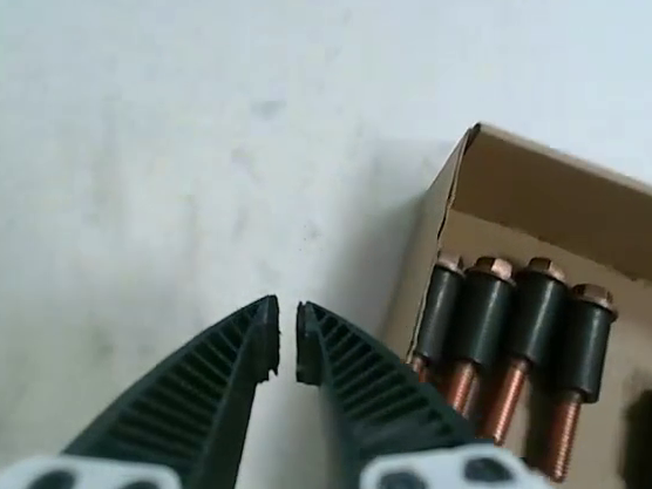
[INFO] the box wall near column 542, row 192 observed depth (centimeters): 22
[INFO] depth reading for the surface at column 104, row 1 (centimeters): 27
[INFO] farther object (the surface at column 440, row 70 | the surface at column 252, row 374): surface at column 440, row 70
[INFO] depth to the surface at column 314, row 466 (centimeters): 19
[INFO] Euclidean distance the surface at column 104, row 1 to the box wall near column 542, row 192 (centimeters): 23
